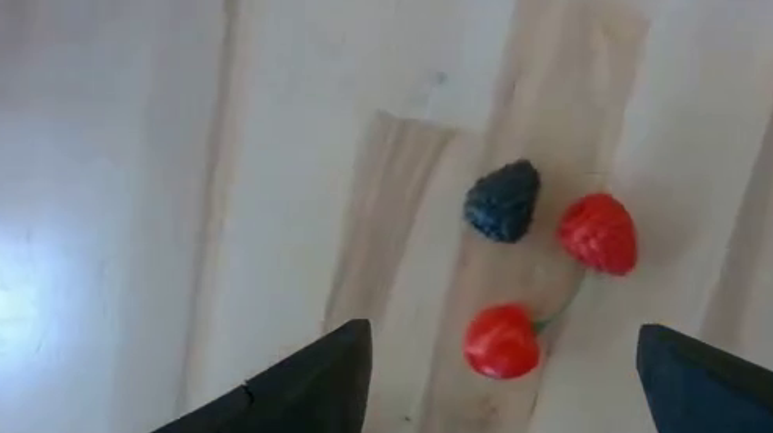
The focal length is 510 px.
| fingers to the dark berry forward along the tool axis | 6.0 centimeters |
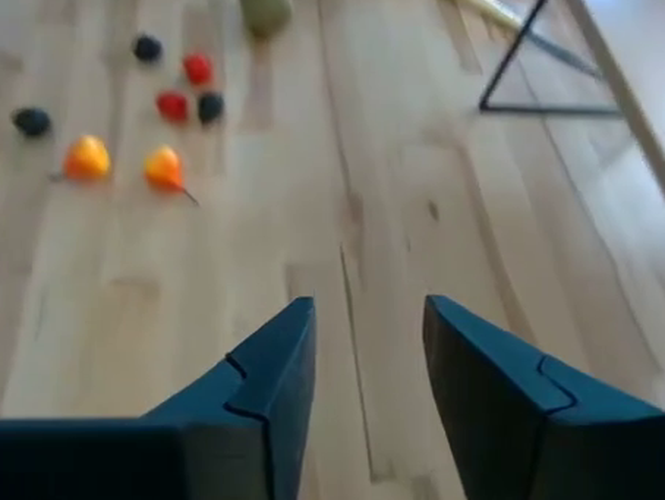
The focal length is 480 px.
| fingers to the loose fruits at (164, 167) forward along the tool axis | 26.1 centimeters |
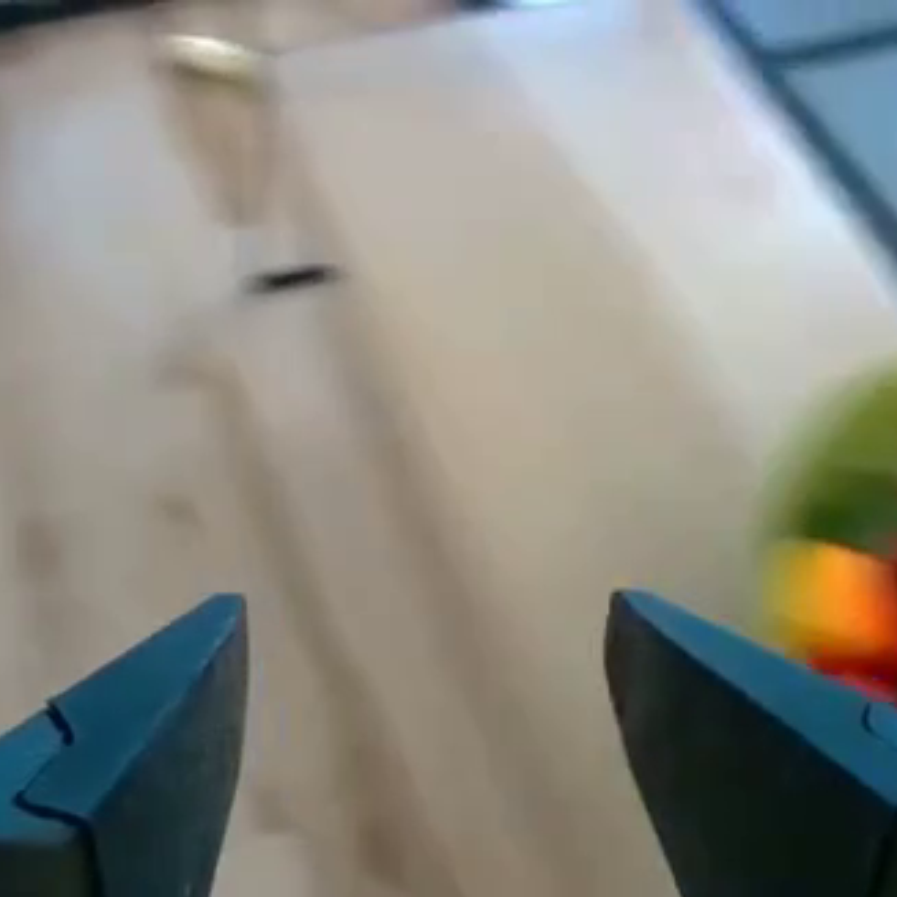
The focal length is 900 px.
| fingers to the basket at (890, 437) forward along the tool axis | 13.1 centimeters |
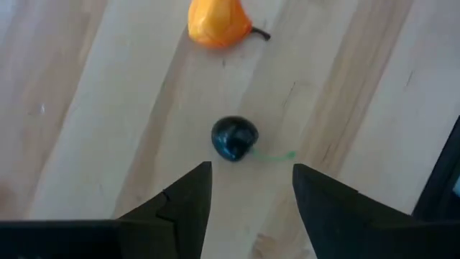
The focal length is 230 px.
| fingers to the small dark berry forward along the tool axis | 2.3 centimeters |
